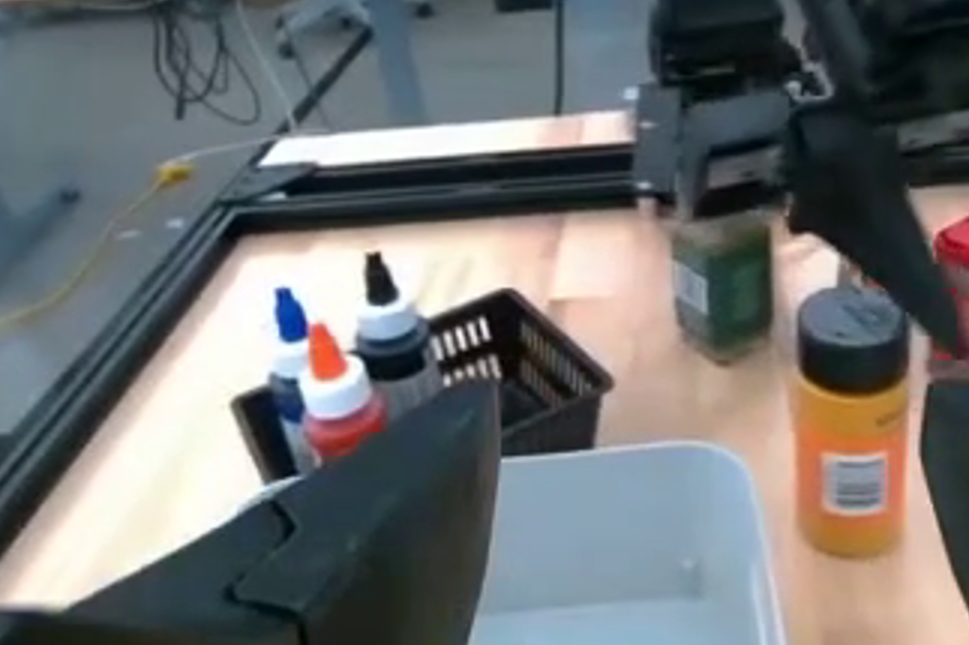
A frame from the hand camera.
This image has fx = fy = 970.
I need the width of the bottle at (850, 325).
0.043 meters.
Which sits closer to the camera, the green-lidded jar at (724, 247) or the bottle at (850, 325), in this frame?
The bottle.
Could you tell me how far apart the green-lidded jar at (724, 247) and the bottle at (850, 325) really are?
0.143 meters.
